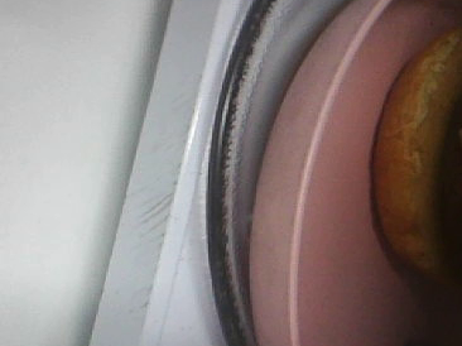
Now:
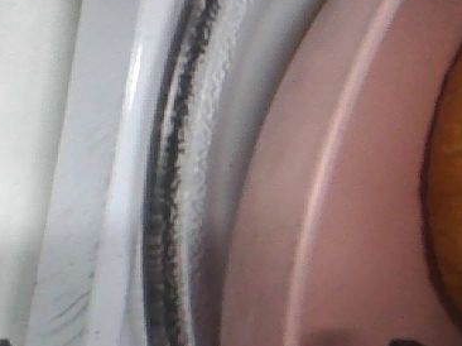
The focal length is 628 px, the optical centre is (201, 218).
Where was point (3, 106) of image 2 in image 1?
[124, 79]
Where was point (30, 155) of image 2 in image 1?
[136, 114]
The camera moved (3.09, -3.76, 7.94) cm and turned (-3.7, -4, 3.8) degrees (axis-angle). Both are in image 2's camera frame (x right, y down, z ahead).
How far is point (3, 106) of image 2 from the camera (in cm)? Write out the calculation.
Match in image 1: (124, 79)
Lens distortion: small
With the camera's turn undone = (124, 79) rotated by (3.7, 4, -3.8) degrees = (157, 41)
Shift in x = 157 - 3 = 154 px
Pixels from centre = 157 - 201 = -44 px
Depth = (focal length × move right - pixels from centre × move ahead) / shift = (628 × 3.09 - (-44) × 7.94) / 154 = (1940.52 - (-349.36)) / 154 = 2289.88 / 154 = 14.9 cm
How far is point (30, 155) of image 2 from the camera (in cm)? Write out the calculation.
Match in image 1: (136, 114)
Lens distortion: small
With the camera's turn undone = (136, 114) rotated by (3.7, 4, -3.8) degrees = (171, 76)
Shift in x = 171 - 30 = 141 px
Pixels from centre = 171 - 201 = -30 px
Depth = (focal length × move right - pixels from centre × move ahead) / shift = (628 × 3.09 - (-30) × 7.94) / 141 = (1940.52 - (-238.2)) / 141 = 2178.72 / 141 = 15.5 cm
